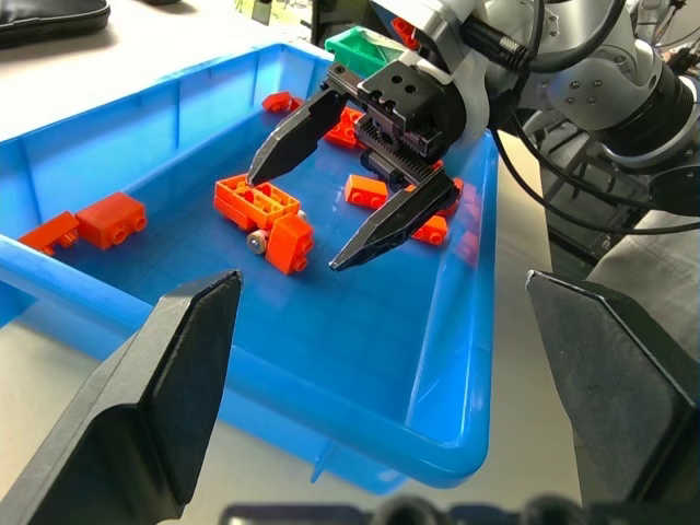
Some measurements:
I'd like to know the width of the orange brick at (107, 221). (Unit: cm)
2.4 centimeters
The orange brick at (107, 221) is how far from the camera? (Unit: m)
0.224 meters
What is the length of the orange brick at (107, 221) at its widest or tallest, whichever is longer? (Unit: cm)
3.6 centimeters
